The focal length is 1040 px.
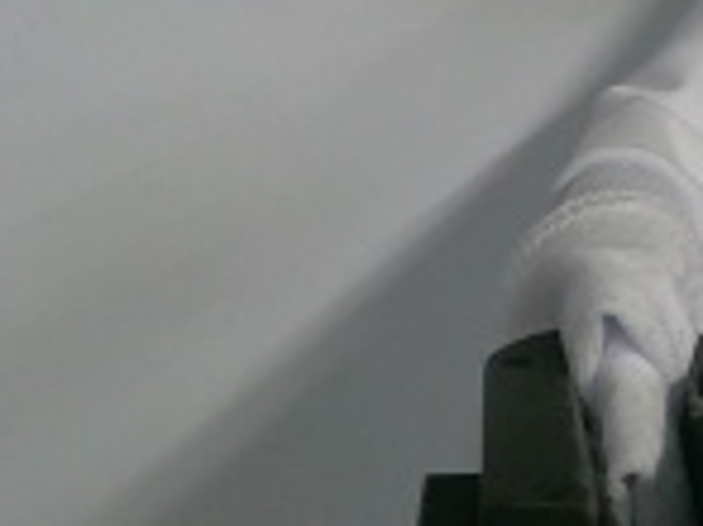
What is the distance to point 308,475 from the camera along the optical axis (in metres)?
0.159

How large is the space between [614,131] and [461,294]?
1.64 inches

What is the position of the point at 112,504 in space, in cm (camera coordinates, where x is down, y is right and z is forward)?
(3.5, -3.3, 15.3)

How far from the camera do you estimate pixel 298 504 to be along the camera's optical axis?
0.156 meters

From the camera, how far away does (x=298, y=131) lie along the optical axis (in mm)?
200

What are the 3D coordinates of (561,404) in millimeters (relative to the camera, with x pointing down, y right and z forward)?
(13, 19, 91)

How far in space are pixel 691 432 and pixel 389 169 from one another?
0.381 ft

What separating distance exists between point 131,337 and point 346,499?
42 mm

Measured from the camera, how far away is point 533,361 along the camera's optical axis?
0.103 metres

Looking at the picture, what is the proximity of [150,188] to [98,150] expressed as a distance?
0.012 m

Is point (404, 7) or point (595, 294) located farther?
point (404, 7)

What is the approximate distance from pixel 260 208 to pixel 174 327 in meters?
0.029

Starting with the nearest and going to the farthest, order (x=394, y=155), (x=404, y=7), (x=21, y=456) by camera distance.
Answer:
1. (x=21, y=456)
2. (x=394, y=155)
3. (x=404, y=7)

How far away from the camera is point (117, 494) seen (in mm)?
154

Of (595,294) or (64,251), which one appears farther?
(64,251)

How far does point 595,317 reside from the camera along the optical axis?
102mm

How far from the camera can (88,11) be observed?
20.8 cm

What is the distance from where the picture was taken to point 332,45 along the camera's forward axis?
215mm

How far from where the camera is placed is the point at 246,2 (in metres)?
0.218

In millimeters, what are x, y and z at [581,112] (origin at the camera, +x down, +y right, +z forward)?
(-31, 48, 216)

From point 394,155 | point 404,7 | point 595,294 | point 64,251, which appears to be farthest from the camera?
point 404,7

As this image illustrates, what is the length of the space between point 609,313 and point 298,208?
95mm

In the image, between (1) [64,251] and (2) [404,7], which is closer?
(1) [64,251]
